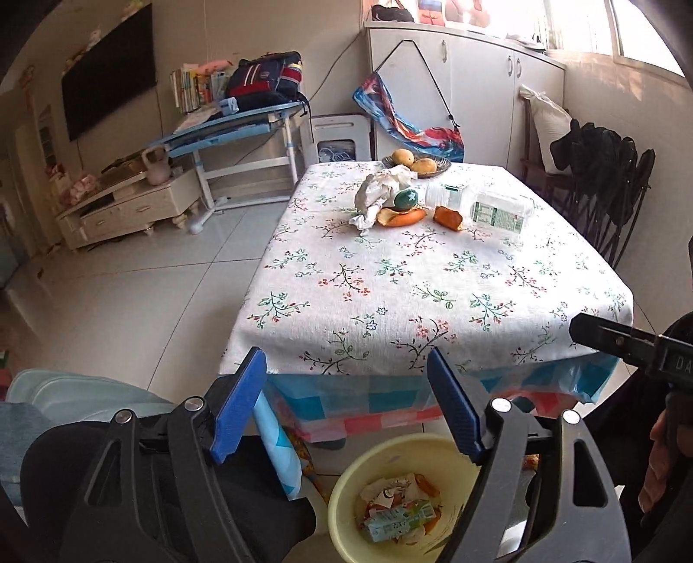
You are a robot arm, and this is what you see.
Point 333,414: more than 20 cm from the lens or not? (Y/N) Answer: Y
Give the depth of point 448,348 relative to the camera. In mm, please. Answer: 212 mm
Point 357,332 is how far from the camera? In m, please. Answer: 0.218 m
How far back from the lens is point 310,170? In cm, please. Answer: 55.2 cm
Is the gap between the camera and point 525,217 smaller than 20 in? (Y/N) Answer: Y
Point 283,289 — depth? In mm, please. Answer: 262 mm
